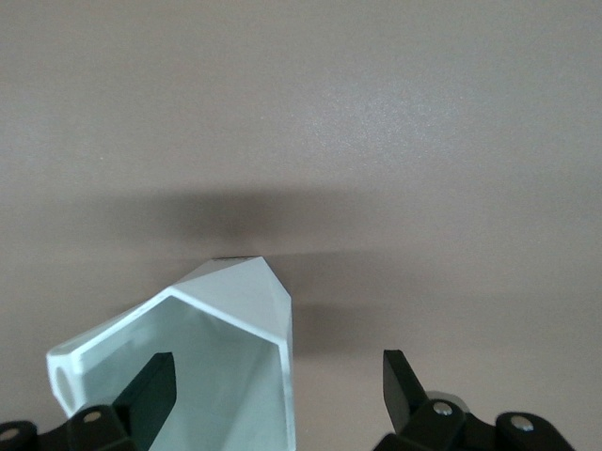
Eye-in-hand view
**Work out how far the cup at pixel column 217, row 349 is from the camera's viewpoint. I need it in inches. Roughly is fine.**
8

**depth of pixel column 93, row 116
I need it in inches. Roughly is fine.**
8

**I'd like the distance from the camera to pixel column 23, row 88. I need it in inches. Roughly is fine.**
8

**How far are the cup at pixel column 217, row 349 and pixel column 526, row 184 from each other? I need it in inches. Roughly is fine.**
8

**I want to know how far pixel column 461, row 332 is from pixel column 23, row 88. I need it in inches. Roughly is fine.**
12

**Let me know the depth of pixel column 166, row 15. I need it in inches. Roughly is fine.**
8

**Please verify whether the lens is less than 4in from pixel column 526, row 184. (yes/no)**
No

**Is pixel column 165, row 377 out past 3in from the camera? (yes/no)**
Yes

